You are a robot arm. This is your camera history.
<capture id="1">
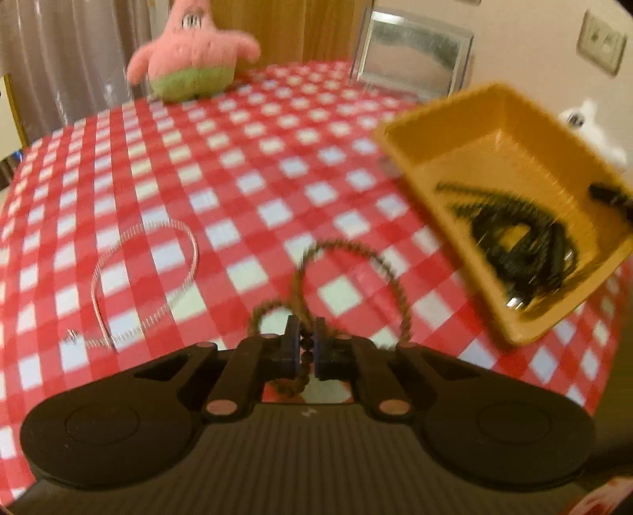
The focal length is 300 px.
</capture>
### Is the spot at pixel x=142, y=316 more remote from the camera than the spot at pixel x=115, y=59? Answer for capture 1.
Nope.

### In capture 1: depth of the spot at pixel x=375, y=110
45.3 cm.

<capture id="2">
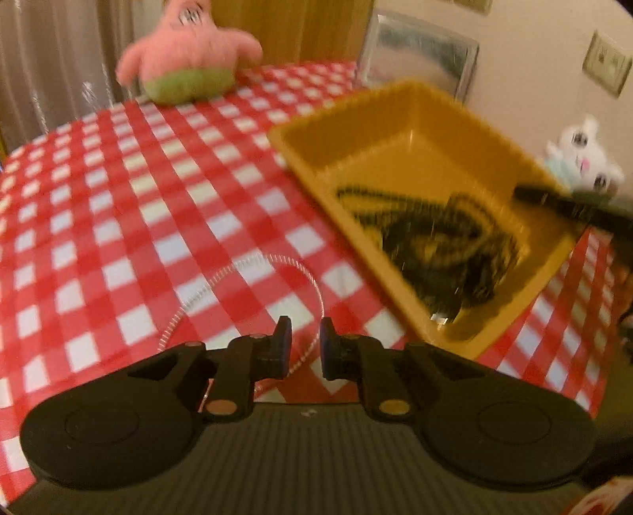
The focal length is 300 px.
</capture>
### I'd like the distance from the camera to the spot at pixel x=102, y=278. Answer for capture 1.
22.0 cm.

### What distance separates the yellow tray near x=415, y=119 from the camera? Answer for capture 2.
32.4 cm.

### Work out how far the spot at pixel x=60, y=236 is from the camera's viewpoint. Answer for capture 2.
22.3 cm.

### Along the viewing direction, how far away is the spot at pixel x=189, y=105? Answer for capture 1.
44.3 cm.

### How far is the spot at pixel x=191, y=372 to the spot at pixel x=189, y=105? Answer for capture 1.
50.9 cm.

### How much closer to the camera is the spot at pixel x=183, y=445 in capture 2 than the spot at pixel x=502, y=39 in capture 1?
30.7 cm.

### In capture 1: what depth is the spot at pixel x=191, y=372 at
7.3 cm.

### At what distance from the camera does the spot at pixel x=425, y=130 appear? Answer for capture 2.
32.2 cm.

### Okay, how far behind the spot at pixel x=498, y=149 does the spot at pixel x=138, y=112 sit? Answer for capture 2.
14.4 cm.

